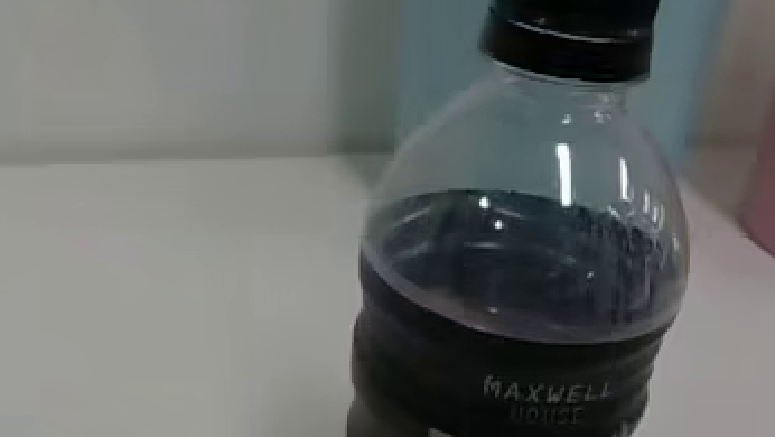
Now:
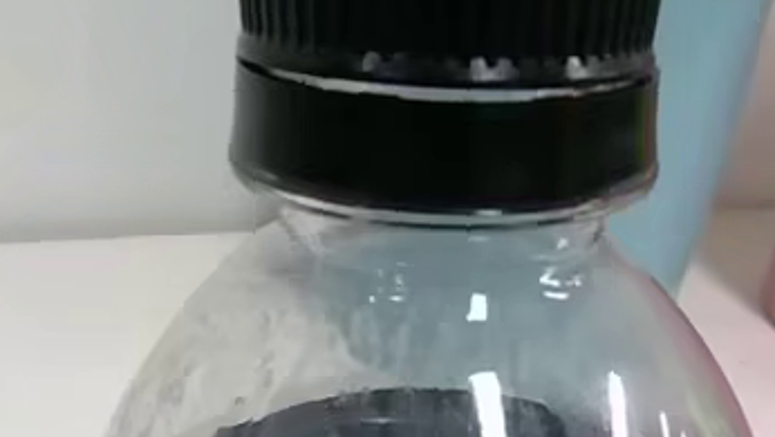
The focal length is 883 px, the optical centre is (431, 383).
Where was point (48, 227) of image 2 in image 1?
[157, 148]
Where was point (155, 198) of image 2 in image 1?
[243, 125]
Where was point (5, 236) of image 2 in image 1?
[123, 155]
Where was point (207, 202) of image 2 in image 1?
[284, 130]
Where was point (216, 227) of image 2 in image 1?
[290, 151]
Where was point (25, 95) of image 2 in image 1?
[145, 38]
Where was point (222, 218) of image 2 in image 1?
[296, 144]
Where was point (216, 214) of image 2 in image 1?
[291, 140]
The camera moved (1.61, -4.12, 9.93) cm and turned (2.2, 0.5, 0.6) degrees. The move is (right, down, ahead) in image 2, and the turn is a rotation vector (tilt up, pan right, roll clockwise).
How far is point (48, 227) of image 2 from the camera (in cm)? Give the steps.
Match in image 1: (157, 148)
Lens distortion: small
Without the rotation = (157, 148) rotated by (-2.2, -0.5, -0.6) degrees = (149, 186)
Parallax in x = 149 − 48 = 101 px
Pixels from centre = 149 − 431 = -282 px
Depth = (focal length × move right − pixels from centre × move ahead) / parallax = (883 × 1.61 − (-282) × 9.93) / 101 = (1421.63 − (-2800.26)) / 101 = 4221.89 / 101 = 41.8 cm
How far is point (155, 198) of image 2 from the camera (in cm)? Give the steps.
Match in image 1: (243, 125)
Lens distortion: small
Without the rotation = (243, 125) rotated by (-2.2, -0.5, -0.6) degrees = (234, 163)
Parallax in x = 234 − 155 = 79 px
Pixels from centre = 234 − 431 = -197 px
Depth = (focal length × move right − pixels from centre × move ahead) / parallax = (883 × 1.61 − (-197) × 9.93) / 79 = (1421.63 − (-1956.21)) / 79 = 3377.84 / 79 = 42.8 cm
